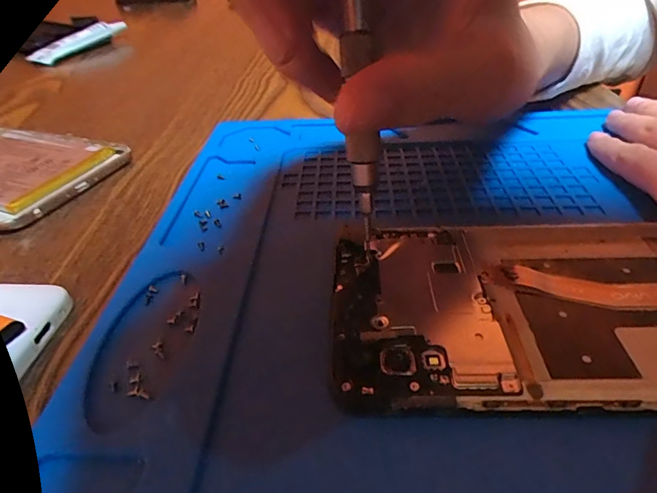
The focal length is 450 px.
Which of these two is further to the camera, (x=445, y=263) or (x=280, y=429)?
(x=445, y=263)

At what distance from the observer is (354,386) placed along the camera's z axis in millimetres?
107

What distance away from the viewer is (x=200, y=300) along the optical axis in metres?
0.14

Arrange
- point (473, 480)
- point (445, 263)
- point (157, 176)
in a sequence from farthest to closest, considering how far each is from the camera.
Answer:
1. point (157, 176)
2. point (445, 263)
3. point (473, 480)

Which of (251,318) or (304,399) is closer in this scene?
(304,399)

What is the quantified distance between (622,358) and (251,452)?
0.306ft

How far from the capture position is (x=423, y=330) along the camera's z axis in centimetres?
11.7

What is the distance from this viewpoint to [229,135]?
0.24 metres

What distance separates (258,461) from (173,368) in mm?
37

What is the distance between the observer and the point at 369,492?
0.09m

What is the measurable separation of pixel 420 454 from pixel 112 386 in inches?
3.08

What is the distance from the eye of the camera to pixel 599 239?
150mm

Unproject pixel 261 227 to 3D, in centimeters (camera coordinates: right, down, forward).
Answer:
(-2.5, -0.7, 17.0)

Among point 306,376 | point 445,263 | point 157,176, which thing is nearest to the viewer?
point 306,376

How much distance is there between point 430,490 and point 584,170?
6.28 inches

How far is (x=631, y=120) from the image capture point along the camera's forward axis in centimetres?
20.5

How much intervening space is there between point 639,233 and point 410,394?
105 millimetres

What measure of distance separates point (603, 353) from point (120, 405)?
0.401 feet

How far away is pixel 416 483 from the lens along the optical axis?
9.4cm

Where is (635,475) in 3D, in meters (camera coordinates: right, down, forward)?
(0.063, 0.047, 0.092)

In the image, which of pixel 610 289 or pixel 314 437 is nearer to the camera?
pixel 314 437

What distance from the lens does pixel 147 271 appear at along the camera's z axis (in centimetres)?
15.0

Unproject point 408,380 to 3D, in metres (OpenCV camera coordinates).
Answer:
(0.019, 0.032, 0.106)
